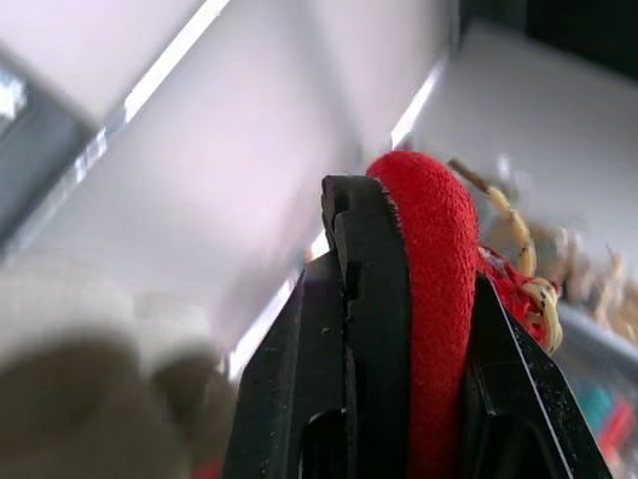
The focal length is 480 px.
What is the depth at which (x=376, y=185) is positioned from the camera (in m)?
0.09

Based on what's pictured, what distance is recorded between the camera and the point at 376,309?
0.07 metres

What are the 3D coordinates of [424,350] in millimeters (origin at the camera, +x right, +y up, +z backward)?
(14, -15, -64)

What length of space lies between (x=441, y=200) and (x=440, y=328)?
21 millimetres

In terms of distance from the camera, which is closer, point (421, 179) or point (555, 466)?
point (555, 466)

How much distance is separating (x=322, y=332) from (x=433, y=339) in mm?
15

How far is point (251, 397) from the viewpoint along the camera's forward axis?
62mm

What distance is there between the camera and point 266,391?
0.06m

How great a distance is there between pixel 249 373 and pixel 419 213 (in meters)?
0.04

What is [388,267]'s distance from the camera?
0.224 feet

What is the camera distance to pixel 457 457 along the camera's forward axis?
6.4 cm

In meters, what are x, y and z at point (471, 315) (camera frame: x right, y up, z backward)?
(0.023, -0.012, -0.072)

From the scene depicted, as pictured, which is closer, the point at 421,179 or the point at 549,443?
the point at 549,443

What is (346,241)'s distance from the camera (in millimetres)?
73

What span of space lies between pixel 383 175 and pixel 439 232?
0.02 m

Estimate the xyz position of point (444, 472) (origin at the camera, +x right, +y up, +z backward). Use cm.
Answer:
(1.7, -3.1, -6.4)

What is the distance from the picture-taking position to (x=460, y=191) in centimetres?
7.6

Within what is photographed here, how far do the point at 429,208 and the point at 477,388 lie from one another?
2.7 centimetres

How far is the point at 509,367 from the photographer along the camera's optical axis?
6.3 cm
